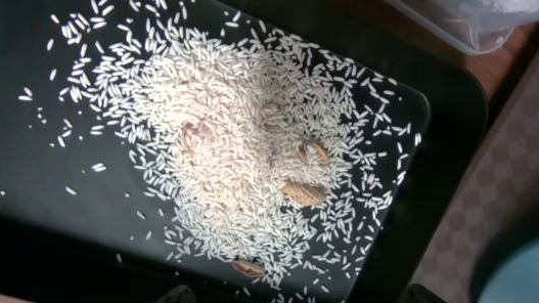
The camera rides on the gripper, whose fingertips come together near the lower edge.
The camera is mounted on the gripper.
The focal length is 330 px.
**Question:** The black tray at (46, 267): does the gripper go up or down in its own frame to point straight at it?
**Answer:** Down

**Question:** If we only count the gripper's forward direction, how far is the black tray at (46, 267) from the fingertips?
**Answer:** 73 millimeters

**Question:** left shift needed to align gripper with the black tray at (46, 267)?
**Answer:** Yes

